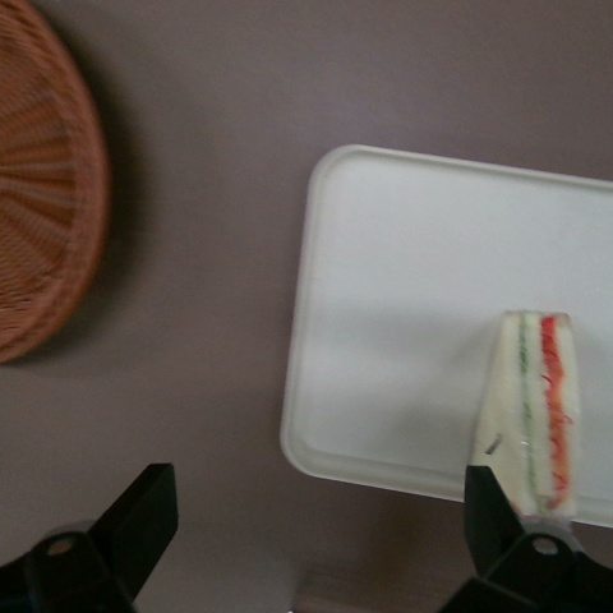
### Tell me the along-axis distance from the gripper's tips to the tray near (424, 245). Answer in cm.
22.3 cm

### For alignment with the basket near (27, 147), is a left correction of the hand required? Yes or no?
Yes

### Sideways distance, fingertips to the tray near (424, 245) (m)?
0.061 m to the right

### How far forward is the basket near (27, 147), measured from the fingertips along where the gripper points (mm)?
236 mm

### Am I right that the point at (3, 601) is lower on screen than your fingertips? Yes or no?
Yes

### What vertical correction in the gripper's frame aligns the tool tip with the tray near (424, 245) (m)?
0.067 m up

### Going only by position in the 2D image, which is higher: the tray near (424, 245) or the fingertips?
The tray near (424, 245)

